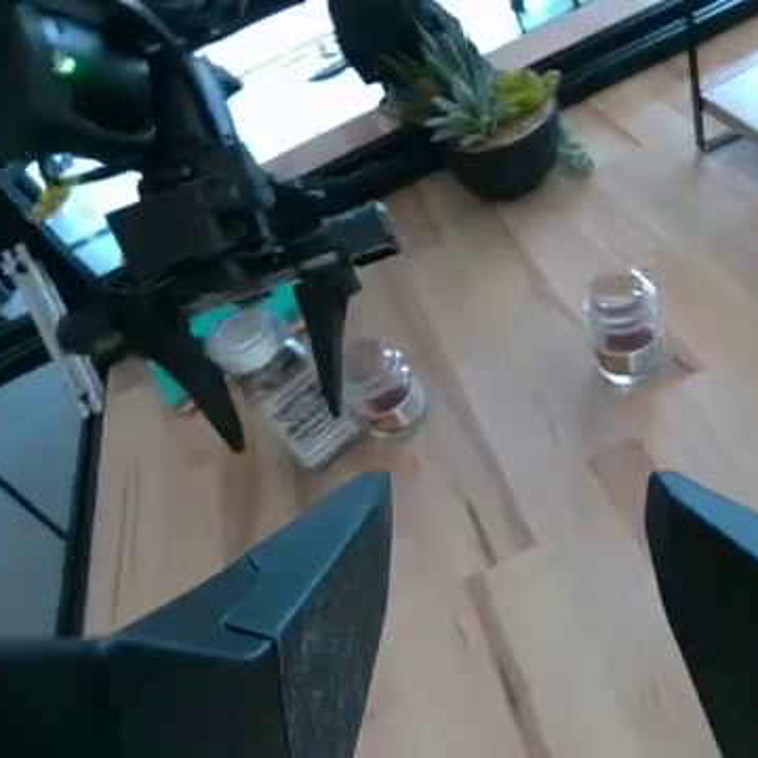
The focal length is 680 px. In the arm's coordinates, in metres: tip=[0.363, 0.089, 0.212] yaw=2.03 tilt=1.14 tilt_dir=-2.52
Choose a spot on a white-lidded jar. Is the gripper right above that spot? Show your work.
White-lidded jar: at (300, 430)
Where the gripper would land: below the image
Error right in the image ≈ -0.181 m
Error up in the image ≈ 0.203 m
Image right, in the arm's axes = (cos(yaw), sin(yaw)) = (cos(2.03), sin(2.03)) = (-0.443, 0.896)
Image up, in the arm's axes = (-sin(yaw), cos(yaw)) = (-0.896, -0.443)
Move = error right · image right + error up · image up = -0.181 · (-0.443, 0.896) + 0.203 · (-0.896, -0.443) = (-0.102, -0.252) m
Goal = tip + move = (0.363, 0.089) + (-0.102, -0.252) = (0.261, -0.163) m
Length of the move = √((-0.102)² + (-0.252)²) = 0.272 m
Lined up (within 0.02 m)? 0.272 ≥ 0.02, so no
